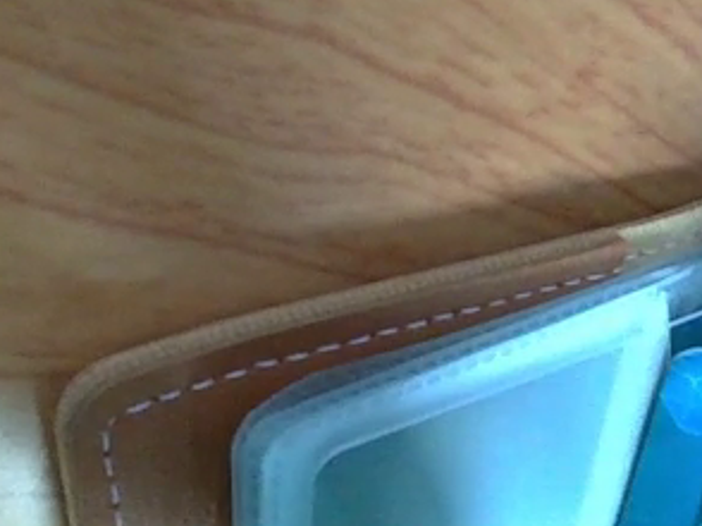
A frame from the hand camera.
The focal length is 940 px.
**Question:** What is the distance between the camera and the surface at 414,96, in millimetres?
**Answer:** 82 millimetres.

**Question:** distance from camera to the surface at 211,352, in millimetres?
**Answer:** 79 millimetres.

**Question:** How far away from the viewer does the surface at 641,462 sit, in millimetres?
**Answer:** 106 millimetres.

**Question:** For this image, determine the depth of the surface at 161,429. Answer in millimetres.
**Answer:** 78 millimetres.

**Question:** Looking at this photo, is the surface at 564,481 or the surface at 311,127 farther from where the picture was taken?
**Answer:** The surface at 564,481.

